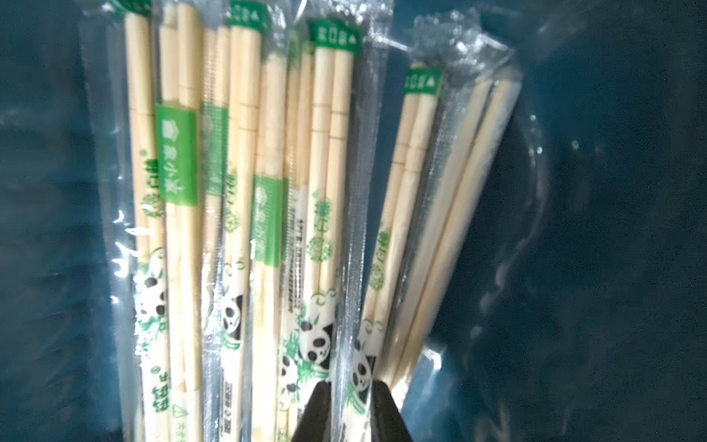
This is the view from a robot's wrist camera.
**What's the distance from my viewpoint to pixel <167, 287>? A rough figure will do.**
Roughly 0.10 metres.

**depth check: pixel <195, 407> vs pixel <256, 124>, which is farther**
Pixel <195, 407> is further away.

**Has the paired disposable chopsticks @ <363, 356> got more than 0.05 metres of space between it and the camera? Yes or no?**
yes

